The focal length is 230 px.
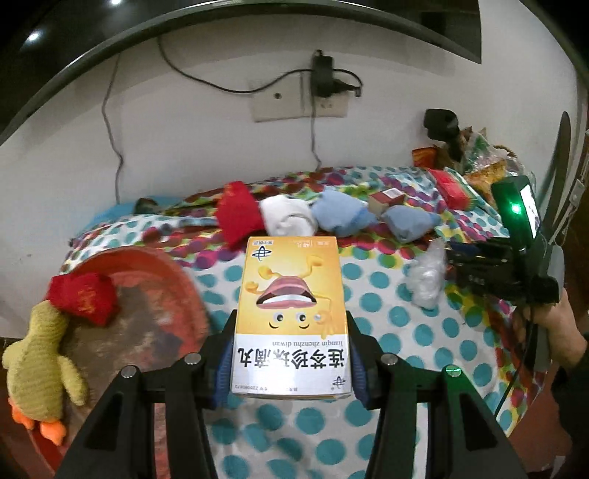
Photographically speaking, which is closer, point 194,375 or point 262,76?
point 194,375

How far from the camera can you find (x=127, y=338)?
192mm

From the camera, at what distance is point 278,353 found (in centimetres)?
8.8

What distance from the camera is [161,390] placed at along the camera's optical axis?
0.060m

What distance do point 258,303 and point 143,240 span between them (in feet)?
0.938

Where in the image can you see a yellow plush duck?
[39,364]

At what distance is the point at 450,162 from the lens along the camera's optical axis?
15.81 inches

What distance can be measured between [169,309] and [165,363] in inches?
2.50

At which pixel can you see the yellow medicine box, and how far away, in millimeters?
(291, 317), 98 millimeters

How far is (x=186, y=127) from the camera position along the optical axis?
306 millimetres

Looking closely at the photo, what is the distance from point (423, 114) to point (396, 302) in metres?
0.432

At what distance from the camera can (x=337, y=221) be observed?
0.877ft

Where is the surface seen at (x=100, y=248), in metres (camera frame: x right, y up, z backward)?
(-0.298, 0.009, -0.261)

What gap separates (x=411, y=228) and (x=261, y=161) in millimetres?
280

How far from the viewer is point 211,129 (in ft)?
1.058

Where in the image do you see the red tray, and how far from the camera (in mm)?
[147,306], 223 mm

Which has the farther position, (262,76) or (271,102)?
(271,102)

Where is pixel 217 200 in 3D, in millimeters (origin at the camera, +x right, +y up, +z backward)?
(-122, 89, -352)

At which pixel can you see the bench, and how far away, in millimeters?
(386, 306), 217 millimeters

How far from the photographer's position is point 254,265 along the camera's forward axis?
116 mm

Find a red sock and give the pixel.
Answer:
[82,299]

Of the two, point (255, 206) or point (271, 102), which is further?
point (271, 102)
